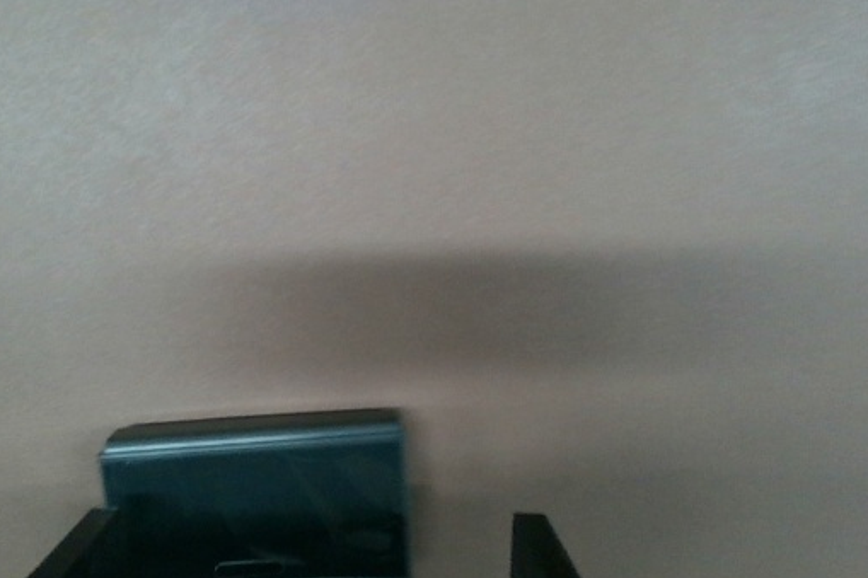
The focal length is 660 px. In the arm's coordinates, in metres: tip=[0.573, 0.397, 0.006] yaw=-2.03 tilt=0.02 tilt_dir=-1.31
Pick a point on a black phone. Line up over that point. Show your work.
Black phone: at (266, 543)
Going straight down, the gripper lands at: (324, 529)
Error right in the image ≈ -0.013 m
Error up in the image ≈ 0.000 m
Image right, in the arm's axes = (cos(yaw), sin(yaw)) = (cos(-2.03), sin(-2.03)) = (-0.443, -0.896)
Image up, in the arm's axes = (-sin(yaw), cos(yaw)) = (0.896, -0.443)
Move = error right × image right + error up × image up = -0.013 × (-0.443, -0.896) + 0.000 × (0.896, -0.443) = (0.006, 0.012) m
Goal = tip + move = (0.573, 0.397) + (0.006, 0.012) = (0.579, 0.409) m
Length of the move = √(0.006² + 0.012²) = 0.013 m
Lined up to begin with (within 0.02 m)? 0.013 < 0.02, so yes
